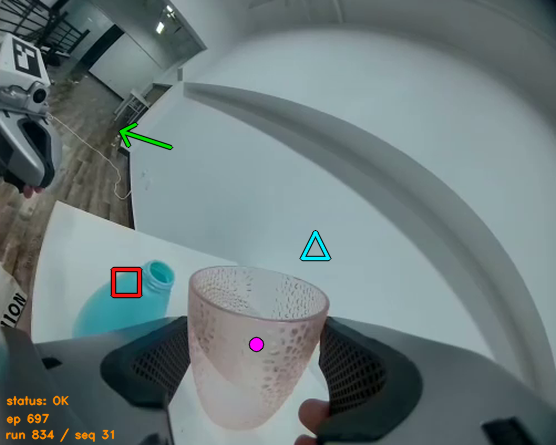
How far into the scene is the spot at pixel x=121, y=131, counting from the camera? I'd estimate 229.9 centimetres.
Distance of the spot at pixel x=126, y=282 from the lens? 9.1 centimetres from the camera.
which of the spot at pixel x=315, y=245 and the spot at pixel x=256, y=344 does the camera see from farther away The farther one is the spot at pixel x=315, y=245.
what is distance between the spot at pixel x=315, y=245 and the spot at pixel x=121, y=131 That's roughly 415.9 centimetres.
